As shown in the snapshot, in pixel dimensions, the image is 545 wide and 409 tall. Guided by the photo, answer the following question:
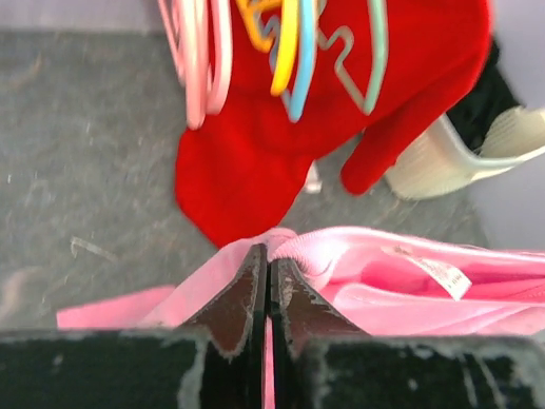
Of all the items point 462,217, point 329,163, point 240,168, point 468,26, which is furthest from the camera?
point 462,217

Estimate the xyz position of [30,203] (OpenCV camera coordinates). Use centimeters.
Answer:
(-33.8, -0.1, 57.2)

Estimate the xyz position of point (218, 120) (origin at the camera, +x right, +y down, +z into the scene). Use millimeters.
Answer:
(-91, -142, 696)

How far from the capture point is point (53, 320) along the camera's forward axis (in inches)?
20.88

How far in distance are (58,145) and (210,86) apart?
424 millimetres

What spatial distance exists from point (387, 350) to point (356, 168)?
624mm

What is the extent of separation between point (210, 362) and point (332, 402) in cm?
1.1

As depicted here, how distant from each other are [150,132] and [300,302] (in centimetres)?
63.5

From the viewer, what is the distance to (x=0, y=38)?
2.122 feet

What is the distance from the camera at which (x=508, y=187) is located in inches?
32.79

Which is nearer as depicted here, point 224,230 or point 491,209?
point 224,230

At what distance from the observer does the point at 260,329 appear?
0.253 ft

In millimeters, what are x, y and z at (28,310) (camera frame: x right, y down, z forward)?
(-311, 135, 525)

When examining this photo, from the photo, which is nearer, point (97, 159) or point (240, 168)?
point (97, 159)

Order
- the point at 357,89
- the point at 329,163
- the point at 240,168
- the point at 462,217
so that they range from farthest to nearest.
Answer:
the point at 462,217 → the point at 329,163 → the point at 240,168 → the point at 357,89

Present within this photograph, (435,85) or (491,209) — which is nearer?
(435,85)

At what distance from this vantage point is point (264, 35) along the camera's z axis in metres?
0.354

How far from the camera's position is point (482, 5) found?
15.12 inches

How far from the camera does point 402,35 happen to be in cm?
44.3

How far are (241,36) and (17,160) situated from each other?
36.7cm

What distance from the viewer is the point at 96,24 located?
0.704 m

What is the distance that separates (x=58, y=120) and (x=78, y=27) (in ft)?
0.614

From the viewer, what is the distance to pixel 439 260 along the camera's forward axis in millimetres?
171
